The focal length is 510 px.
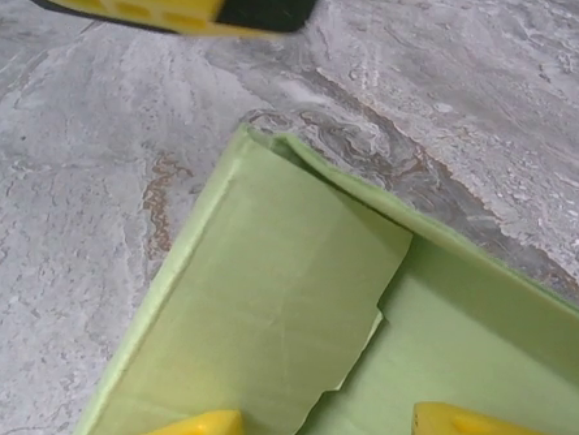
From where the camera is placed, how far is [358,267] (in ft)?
0.307

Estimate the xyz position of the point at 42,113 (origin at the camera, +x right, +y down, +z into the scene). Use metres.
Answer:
(-0.134, -0.056, 0.286)

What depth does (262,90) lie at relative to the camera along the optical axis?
30.2cm

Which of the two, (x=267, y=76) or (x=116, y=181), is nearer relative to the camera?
(x=116, y=181)

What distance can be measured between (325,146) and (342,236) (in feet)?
0.560

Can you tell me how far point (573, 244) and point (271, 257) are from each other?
0.163 m

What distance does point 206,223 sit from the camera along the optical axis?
81 mm

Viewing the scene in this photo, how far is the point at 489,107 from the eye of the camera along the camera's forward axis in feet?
0.930

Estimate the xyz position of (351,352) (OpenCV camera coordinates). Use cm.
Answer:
(1.2, 2.7, 9.9)

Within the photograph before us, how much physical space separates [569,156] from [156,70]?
242 millimetres

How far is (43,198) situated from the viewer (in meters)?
0.229

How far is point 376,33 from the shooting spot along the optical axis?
366 mm

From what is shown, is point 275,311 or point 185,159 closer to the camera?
point 275,311

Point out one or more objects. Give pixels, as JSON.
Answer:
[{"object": "box floor", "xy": [489, 354]}]

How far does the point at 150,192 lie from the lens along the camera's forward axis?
0.758 ft

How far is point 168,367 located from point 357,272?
0.037 meters

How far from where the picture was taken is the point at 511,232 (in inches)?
8.05

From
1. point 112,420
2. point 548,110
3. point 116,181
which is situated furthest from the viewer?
point 548,110
